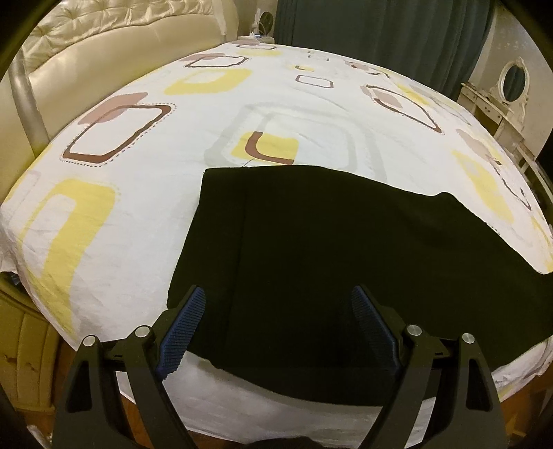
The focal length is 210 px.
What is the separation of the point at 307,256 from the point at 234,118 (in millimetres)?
281

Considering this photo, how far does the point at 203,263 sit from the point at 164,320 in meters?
0.08

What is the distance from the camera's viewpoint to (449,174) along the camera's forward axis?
299 mm

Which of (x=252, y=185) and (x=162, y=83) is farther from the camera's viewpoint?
(x=162, y=83)

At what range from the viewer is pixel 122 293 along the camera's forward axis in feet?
0.47

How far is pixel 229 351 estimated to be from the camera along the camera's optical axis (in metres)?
0.12

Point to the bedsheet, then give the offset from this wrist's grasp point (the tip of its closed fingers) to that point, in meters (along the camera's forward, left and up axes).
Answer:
(121, 221), offset (0.053, 0.172, 0.044)

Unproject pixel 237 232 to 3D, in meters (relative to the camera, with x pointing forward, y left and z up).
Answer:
(0.167, 0.033, -0.002)

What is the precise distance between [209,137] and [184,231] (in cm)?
16.8

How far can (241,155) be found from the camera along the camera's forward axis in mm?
258

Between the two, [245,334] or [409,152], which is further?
[409,152]

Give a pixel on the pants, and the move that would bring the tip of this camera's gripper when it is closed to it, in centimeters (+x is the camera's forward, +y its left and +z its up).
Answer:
[328, 263], offset (2.5, -3.8, 1.0)

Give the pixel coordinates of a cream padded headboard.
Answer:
(103, 45)

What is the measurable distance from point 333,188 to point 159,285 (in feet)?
0.58

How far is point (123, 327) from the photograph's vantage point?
12.7cm

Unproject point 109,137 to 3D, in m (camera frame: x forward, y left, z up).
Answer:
(0.279, 0.328, 0.178)

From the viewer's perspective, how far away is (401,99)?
534 mm

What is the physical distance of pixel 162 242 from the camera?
0.18 m

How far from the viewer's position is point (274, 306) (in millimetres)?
136
